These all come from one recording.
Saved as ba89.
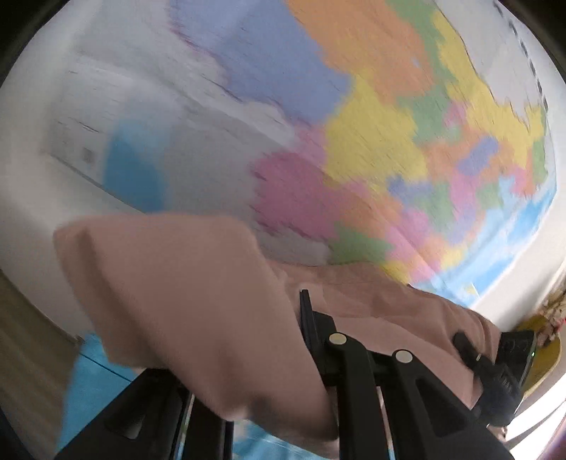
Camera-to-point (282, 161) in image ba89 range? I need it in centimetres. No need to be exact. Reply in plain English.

Relative to the camera, point (282, 161) in image ba89 sits at a depth of 23 centimeters.

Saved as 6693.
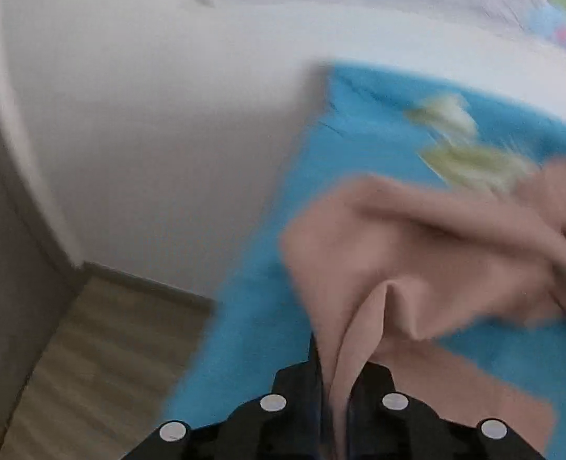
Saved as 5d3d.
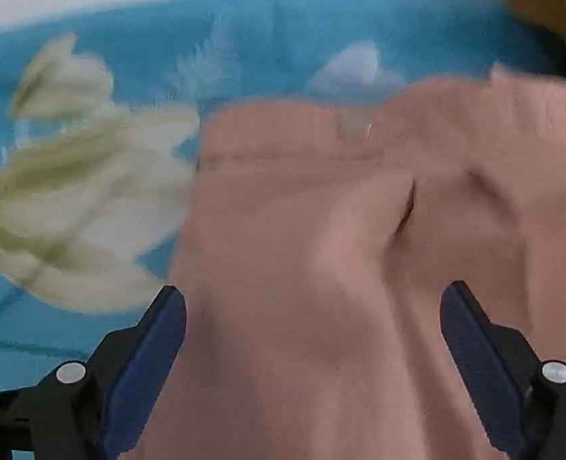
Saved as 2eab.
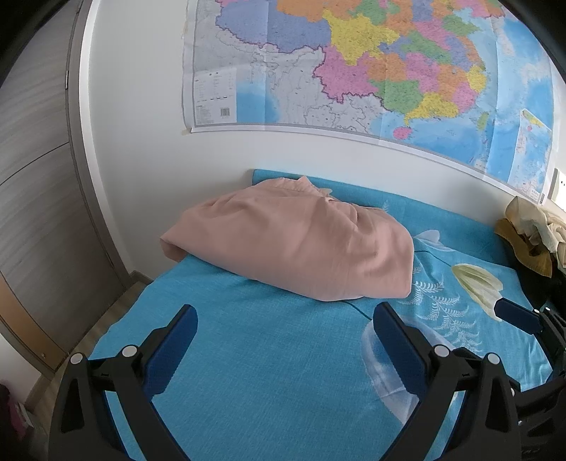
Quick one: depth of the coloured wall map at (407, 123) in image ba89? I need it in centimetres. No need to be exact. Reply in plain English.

The coloured wall map at (407, 123) in image ba89 has a depth from the camera of 20 centimeters.

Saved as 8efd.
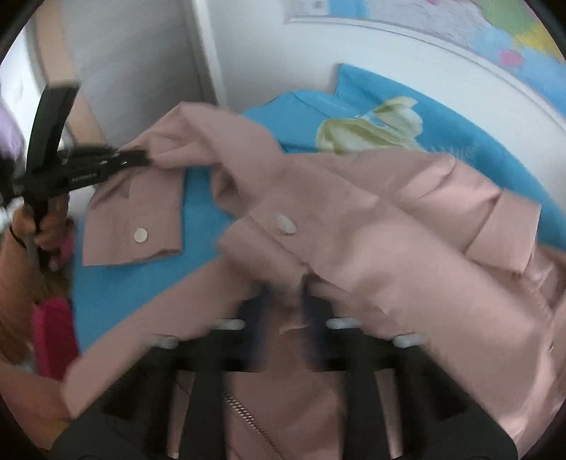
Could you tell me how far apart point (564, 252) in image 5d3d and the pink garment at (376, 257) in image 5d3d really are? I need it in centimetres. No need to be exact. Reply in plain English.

Point (564, 252) in image 5d3d and the pink garment at (376, 257) in image 5d3d sit about 9 centimeters from each other.

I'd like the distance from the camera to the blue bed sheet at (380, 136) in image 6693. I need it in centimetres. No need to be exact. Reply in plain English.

The depth at the blue bed sheet at (380, 136) in image 6693 is 32 centimeters.

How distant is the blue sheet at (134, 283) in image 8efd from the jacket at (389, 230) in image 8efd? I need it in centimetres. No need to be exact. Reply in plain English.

Measured point to point, the jacket at (389, 230) in image 8efd and the blue sheet at (134, 283) in image 8efd are 22 centimeters apart.

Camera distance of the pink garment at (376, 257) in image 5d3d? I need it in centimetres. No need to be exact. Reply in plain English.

The estimated depth of the pink garment at (376, 257) in image 5d3d from the camera is 15 centimeters.

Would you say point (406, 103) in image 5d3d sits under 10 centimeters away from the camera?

No

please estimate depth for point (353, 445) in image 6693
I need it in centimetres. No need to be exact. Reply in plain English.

From where the picture was taken, point (353, 445) in image 6693 is about 6 centimeters away.

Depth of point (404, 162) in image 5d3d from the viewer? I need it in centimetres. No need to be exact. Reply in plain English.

The range from the camera to point (404, 162) in image 5d3d is 17 centimeters.

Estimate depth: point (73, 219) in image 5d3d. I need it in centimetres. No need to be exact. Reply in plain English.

From the look of it, point (73, 219) in image 5d3d is 20 centimeters from the camera.

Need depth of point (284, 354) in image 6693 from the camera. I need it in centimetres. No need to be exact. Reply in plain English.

The z-distance from the camera to point (284, 354) in image 6693 is 15 centimeters.

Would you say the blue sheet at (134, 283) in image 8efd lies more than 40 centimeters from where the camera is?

No

